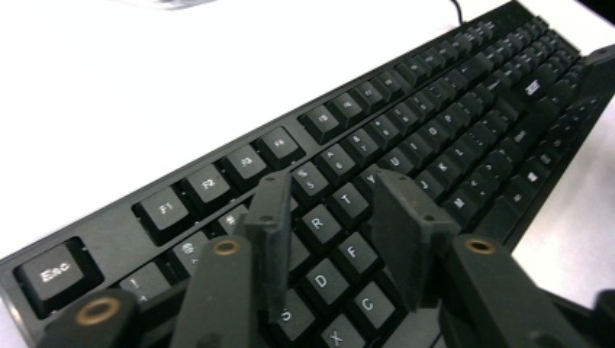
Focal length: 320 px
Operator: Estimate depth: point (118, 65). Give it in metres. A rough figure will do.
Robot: 0.17 m
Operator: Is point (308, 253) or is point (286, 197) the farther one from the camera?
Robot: point (308, 253)
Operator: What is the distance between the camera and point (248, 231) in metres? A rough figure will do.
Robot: 0.08 m
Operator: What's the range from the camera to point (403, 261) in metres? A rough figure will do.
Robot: 0.08 m
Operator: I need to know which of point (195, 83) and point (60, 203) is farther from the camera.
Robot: point (195, 83)
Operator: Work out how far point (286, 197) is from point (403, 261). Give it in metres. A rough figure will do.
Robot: 0.04 m
